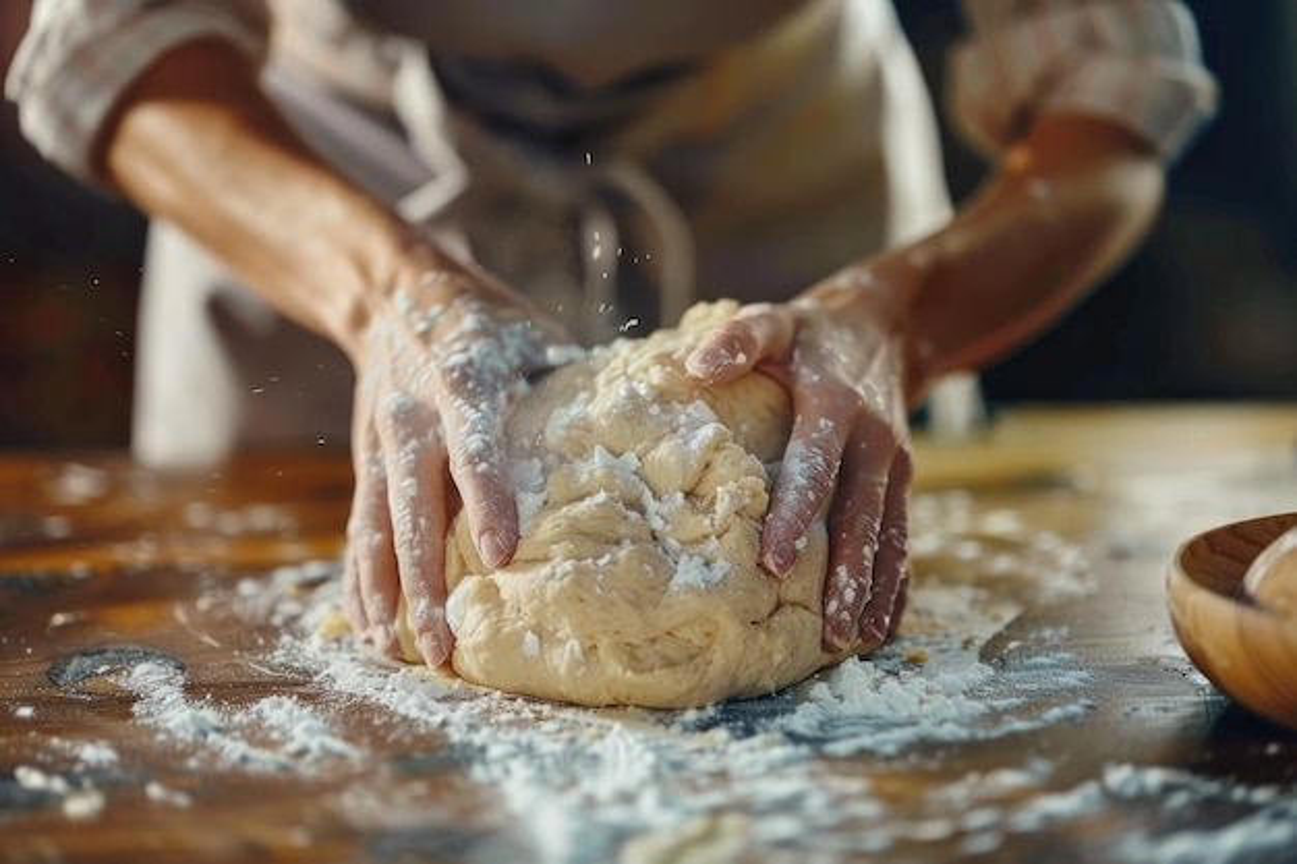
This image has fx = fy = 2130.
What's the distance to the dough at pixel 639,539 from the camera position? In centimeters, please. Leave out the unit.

96.7

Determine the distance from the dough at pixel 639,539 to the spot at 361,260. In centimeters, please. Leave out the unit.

26.1

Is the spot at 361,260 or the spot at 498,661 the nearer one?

spot at 498,661

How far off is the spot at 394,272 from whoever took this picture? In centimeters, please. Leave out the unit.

110.3

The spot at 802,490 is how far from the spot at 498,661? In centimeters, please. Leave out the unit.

15.9

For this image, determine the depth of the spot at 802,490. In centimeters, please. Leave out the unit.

97.4

